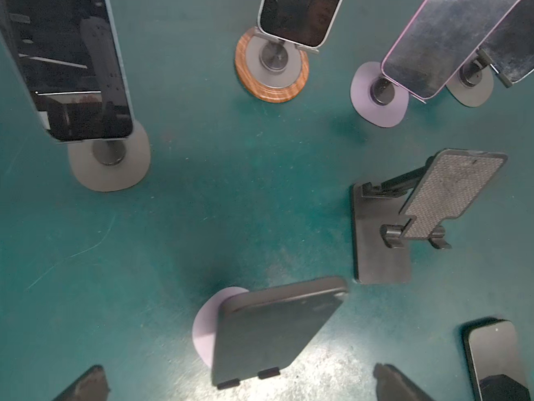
> After giving the photo a quarter turn to the right, is the gripper above or below the black phone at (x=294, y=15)?
a) below
b) above
b)
> In the camera's view, shifting the gripper which way, right or left, would widen the sideways gap to the black phone?
a) right
b) left
b)
> Cutting the print down the middle and keeping only the right piece, would you still have most of the gray stand at (x=110, y=164)?
a) yes
b) no
b)
